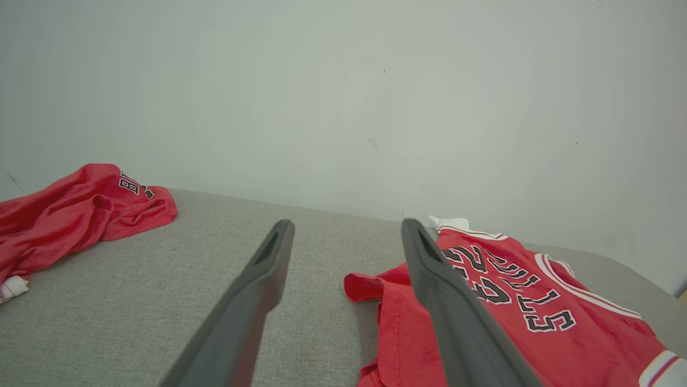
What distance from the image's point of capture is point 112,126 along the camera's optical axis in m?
0.586

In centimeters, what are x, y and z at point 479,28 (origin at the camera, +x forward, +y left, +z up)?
(57.3, -29.5, 35.8)

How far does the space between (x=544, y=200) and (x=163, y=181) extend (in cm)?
102.7

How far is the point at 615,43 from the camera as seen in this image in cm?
60.6

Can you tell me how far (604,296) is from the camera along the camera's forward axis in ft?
1.247

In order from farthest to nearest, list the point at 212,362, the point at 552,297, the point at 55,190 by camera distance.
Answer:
the point at 552,297 → the point at 55,190 → the point at 212,362

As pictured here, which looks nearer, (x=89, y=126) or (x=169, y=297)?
(x=169, y=297)

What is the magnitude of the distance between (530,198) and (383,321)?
0.763m

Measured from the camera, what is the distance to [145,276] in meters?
0.241

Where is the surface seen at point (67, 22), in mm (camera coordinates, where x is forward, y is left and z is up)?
(490, 550, 340)

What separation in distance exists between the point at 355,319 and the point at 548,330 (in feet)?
0.686

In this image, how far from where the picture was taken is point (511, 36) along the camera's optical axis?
58.4 centimetres

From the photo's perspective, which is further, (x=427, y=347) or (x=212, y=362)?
(x=427, y=347)

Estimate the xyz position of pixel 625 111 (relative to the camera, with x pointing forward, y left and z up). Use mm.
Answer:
(677, -736, 215)

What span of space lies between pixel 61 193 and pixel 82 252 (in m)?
0.075

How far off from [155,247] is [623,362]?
1.559 ft

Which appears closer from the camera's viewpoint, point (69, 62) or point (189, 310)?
point (189, 310)

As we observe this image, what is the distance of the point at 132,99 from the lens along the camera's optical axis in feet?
1.857

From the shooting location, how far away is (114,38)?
51.2cm

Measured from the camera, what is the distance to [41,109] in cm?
55.4

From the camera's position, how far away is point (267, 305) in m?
0.079

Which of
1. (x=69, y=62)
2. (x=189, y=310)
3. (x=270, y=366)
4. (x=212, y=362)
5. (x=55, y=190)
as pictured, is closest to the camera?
(x=212, y=362)

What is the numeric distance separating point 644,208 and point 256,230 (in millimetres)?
1174
